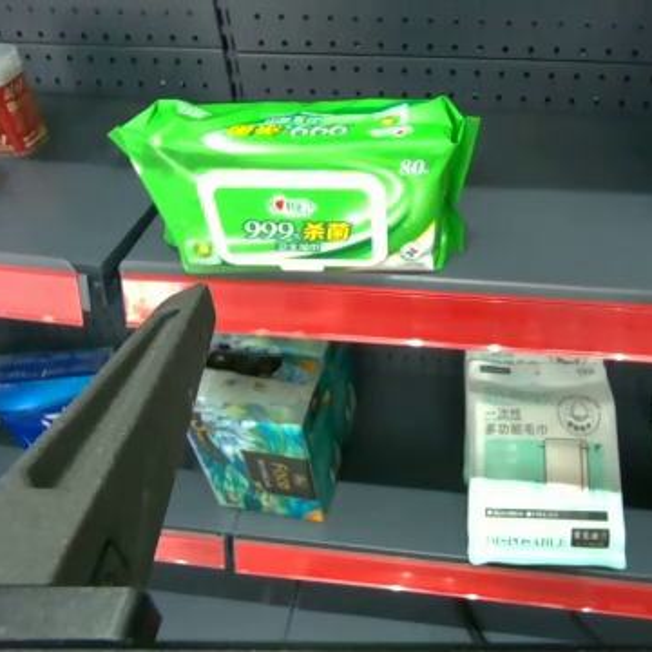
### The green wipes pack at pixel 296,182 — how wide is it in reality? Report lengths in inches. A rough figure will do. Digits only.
4

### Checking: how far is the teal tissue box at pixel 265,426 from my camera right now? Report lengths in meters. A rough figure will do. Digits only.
0.57

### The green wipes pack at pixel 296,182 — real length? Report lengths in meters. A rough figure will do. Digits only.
0.20

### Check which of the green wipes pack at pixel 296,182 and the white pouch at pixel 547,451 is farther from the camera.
white pouch

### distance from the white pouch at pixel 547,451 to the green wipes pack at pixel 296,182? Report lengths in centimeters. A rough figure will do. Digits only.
46

